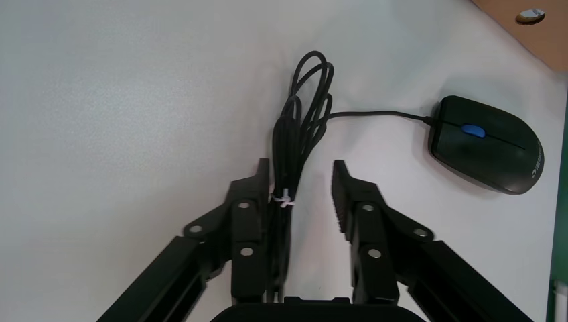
Operator: Need to know how long the mouse at <487, 143> is before moving on. Measure in cm. Round it. Answer in JSON.
Robot: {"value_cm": 9}
Operator: teleop here, will the mouse at <487, 143> fit between the pads at 9 centimeters open? Answer in JSON.
Robot: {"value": true}
Operator: How far from the camera would you say the mouse at <487, 143> is (cm)? Round it. Answer in JSON.
Robot: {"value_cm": 22}
